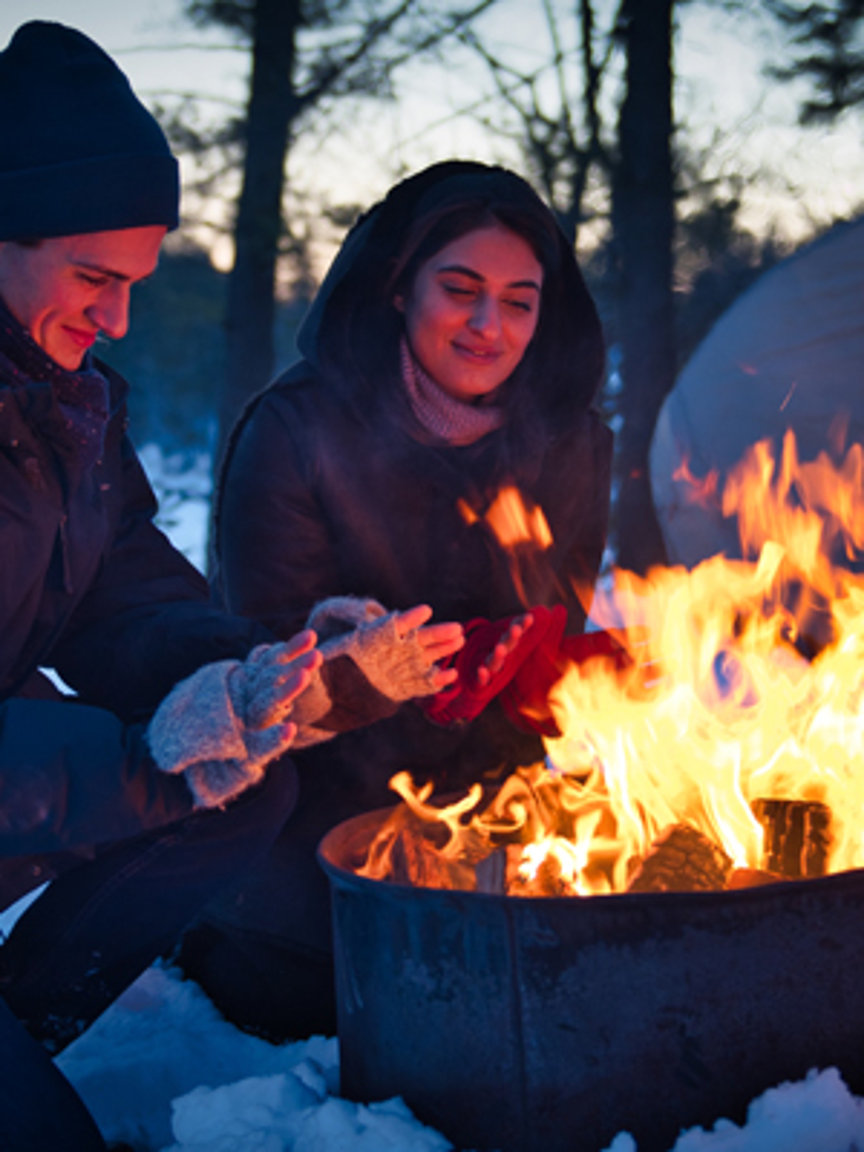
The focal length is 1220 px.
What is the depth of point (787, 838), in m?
2.57
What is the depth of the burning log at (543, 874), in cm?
242.9
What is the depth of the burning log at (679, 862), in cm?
243.4
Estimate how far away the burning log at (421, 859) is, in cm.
249.2
